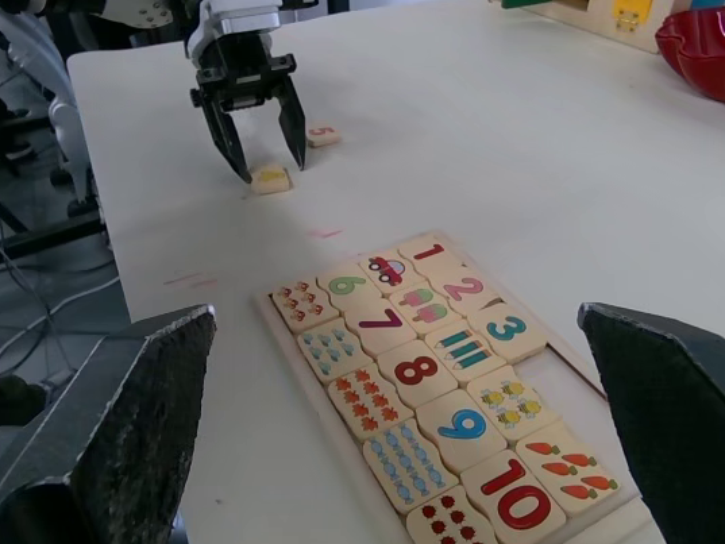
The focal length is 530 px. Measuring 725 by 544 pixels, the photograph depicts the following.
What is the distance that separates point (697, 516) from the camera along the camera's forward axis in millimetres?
70

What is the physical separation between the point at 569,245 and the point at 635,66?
35.4 centimetres

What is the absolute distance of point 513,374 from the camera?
0.255 metres

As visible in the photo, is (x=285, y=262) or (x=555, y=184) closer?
(x=285, y=262)

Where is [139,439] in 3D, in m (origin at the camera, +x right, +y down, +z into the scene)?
(-0.028, 0.021, 0.066)

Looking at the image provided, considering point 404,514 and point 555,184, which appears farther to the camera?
point 555,184

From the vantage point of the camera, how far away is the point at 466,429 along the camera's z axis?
0.233m

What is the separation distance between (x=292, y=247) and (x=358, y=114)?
8.30 inches

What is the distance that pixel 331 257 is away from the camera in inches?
13.45

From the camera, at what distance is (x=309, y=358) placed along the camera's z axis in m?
0.271

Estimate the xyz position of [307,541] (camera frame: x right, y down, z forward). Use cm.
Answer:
(-2.1, 10.5, 20.1)

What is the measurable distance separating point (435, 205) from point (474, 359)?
148mm

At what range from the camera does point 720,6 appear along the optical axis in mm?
594

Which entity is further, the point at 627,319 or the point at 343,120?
the point at 343,120

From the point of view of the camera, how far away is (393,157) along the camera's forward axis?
0.441 m

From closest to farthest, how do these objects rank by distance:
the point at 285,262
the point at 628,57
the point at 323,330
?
the point at 323,330
the point at 285,262
the point at 628,57

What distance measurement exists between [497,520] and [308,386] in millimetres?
105

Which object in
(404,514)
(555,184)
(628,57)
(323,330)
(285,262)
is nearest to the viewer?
(404,514)

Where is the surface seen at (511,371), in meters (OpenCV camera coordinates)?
(0.072, 0.049, 0.257)

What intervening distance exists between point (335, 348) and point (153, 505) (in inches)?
8.14

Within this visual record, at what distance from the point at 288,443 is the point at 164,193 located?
25.9 cm

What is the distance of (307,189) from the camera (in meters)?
0.408

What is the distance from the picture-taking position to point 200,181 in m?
0.426
